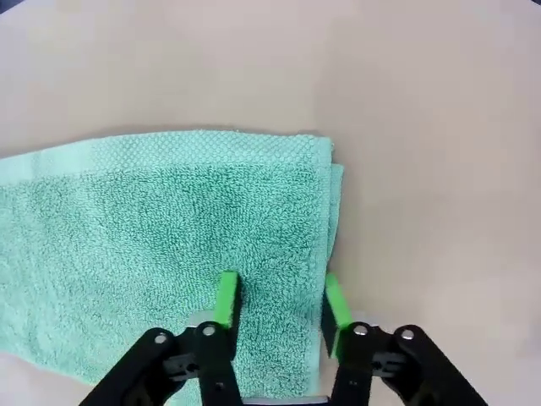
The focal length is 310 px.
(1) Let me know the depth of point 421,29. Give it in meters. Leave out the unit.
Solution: 0.11
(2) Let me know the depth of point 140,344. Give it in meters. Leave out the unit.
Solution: 0.09
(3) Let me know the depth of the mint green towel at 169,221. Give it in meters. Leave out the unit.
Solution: 0.14
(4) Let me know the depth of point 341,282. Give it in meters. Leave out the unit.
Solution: 0.15
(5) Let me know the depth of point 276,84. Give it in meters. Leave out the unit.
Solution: 0.13
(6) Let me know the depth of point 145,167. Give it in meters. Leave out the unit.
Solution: 0.14
